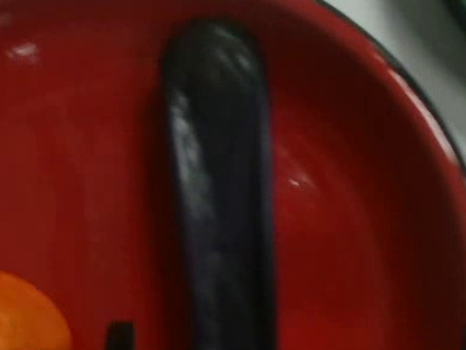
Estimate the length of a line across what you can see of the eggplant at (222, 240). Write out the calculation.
Actual size ≈ 3.2 cm
Edges: (183, 244), (273, 236)
Size in the image = √((273 − 183)² + (244 − 236)²) = 90 px
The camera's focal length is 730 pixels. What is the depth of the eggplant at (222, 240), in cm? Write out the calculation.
Depth = focal length × actual size / size in the image = 730 × 3.2 / 90 = 26.0 cm
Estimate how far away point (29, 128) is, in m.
0.291
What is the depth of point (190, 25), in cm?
26.9
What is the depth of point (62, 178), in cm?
28.6
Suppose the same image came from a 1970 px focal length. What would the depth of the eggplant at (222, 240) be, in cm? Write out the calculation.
Depth = focal length × actual size / size in the image = 1970 × 3.2 / 90 = 70.0 cm
